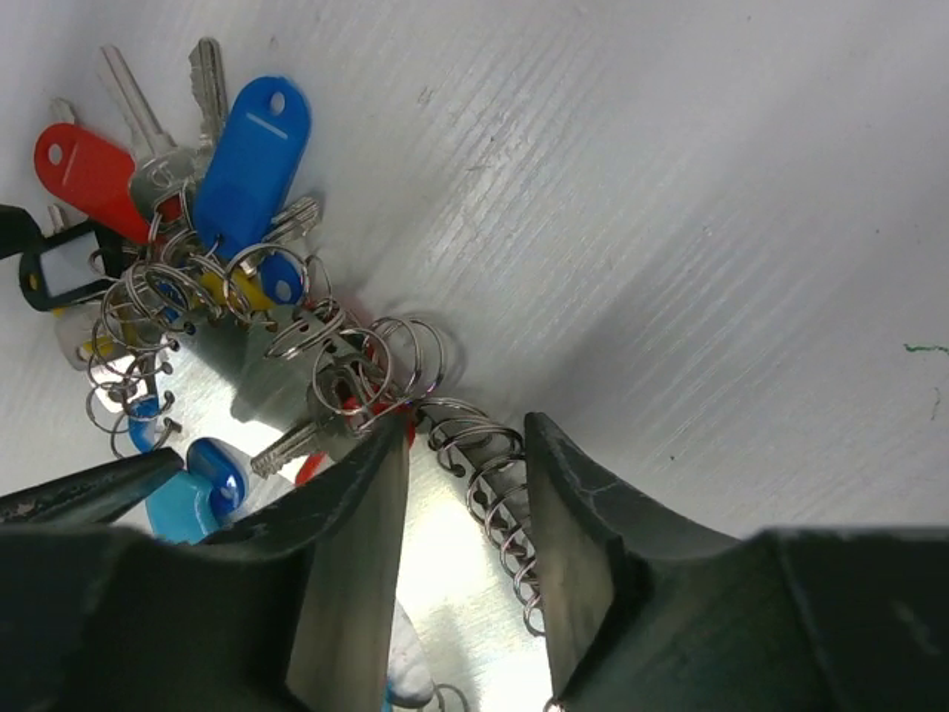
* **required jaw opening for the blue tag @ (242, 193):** 2.2 cm
